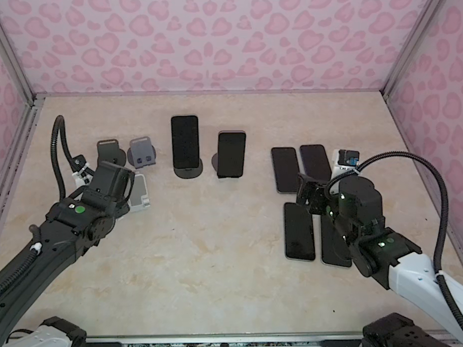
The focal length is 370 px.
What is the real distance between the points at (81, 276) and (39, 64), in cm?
65.2
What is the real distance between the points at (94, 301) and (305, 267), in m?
0.487
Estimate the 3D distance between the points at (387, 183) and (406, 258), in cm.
49.0
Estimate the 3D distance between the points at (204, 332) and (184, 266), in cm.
14.4
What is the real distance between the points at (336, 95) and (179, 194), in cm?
63.1
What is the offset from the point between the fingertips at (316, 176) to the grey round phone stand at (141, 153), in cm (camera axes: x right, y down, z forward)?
-42.1, -4.0, 17.5
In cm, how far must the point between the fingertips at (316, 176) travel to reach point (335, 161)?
11.2
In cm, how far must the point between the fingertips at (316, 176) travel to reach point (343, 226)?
18.8
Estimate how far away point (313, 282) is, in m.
0.856
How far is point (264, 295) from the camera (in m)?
0.834
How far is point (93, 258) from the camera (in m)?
0.886
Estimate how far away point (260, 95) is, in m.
1.226
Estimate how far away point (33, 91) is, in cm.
125.1
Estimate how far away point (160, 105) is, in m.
1.204
